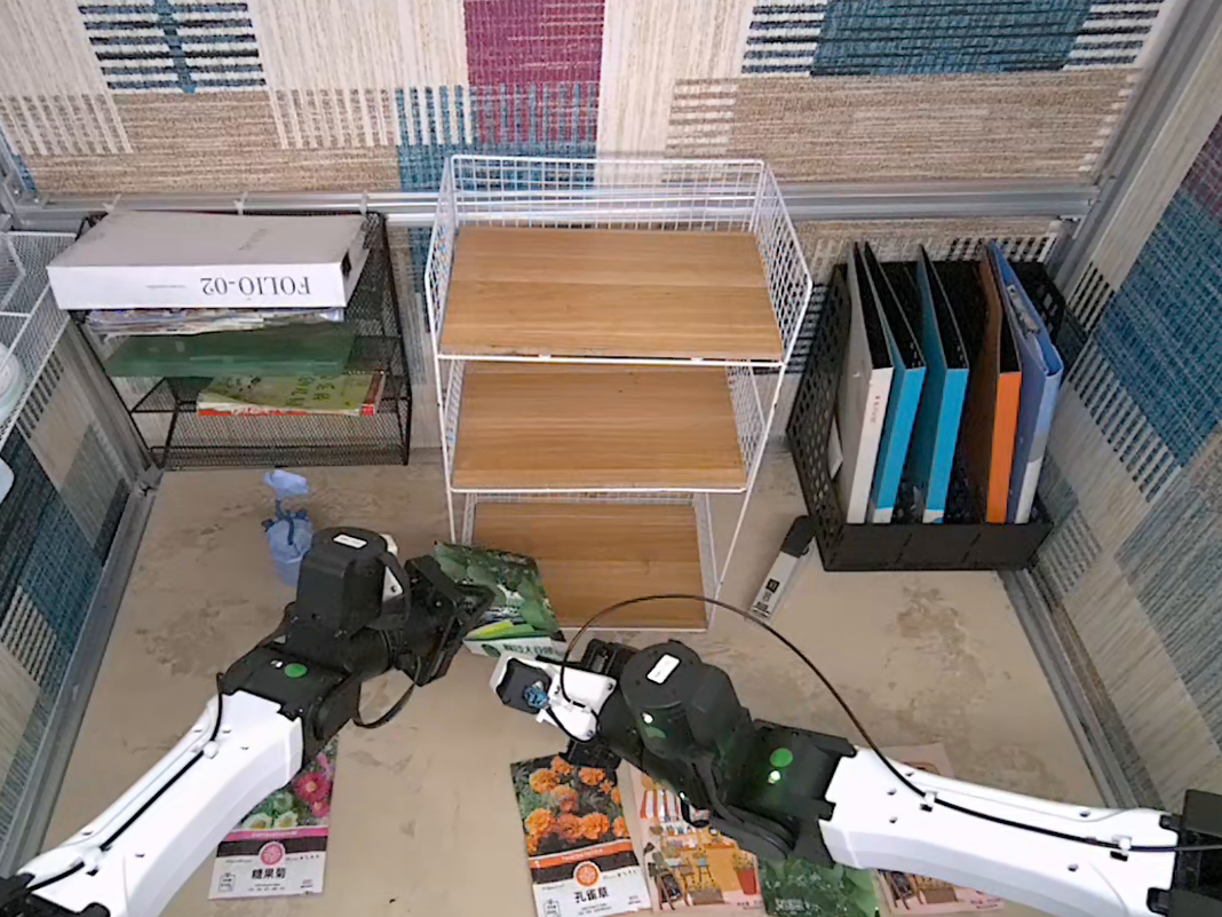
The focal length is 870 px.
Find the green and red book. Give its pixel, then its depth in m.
(358, 396), 1.029 m
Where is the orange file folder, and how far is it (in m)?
(1002, 460), 0.975 m
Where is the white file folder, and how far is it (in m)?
(869, 374), 0.883 m
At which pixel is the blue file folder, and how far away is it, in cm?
(1038, 366), 88.6 cm
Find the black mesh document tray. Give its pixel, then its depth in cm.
(182, 439), 122.2 cm
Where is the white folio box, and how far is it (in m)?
(100, 253), 0.852 m
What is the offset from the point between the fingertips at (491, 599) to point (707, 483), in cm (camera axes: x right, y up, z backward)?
21.2, 11.2, -2.9
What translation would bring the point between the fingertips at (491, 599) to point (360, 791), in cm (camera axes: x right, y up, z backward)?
-14.3, -21.3, -10.3
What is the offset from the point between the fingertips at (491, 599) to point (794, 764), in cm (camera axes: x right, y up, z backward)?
21.3, -9.3, 24.3
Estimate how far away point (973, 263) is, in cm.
104.2
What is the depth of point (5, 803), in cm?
94.3
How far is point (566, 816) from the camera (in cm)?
89.9
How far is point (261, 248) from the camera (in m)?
0.853
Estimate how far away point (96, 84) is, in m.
0.859
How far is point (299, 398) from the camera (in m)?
1.012
